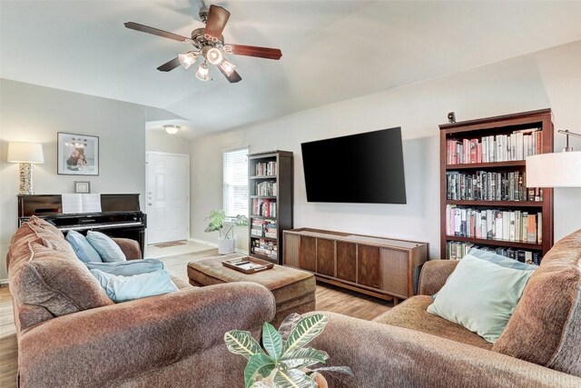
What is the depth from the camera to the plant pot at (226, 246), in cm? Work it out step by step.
Edges: (218, 246), (235, 246)
Physical size across the view ≈ 30.2 cm
Apparent size = 235 − 218 = 17 px
Focal length ≈ 300 px
Depth = focal length × physical size ÷ apparent size = 300 × 30.2 ÷ 17 = 532.9 cm
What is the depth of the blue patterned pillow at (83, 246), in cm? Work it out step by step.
Edges: (69, 230), (95, 262)
Physical size across the view ≈ 27.0 cm
Apparent size = √((95 − 69)² + (262 − 230)²) = 41 px
Depth = focal length × physical size ÷ apparent size = 300 × 27.0 ÷ 41 = 197.6 cm
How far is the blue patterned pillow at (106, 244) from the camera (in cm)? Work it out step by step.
Edges: (87, 232), (126, 260)
Physical size across the view ≈ 34.2 cm
Apparent size = √((126 − 87)² + (260 − 232)²) = 48 px
Depth = focal length × physical size ÷ apparent size = 300 × 34.2 ÷ 48 = 213.8 cm
